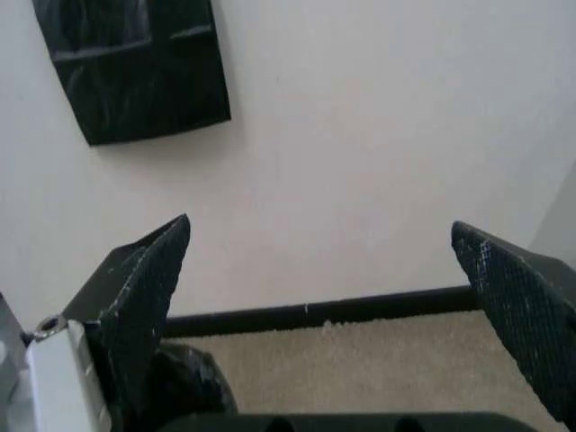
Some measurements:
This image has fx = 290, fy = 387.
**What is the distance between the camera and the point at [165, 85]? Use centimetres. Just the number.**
48.8

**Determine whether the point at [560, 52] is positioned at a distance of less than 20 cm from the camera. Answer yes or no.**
No.

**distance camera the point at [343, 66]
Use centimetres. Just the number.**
48.8

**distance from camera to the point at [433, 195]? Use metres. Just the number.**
0.563

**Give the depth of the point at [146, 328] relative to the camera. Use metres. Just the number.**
0.082

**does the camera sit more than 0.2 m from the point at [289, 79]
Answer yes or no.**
Yes.

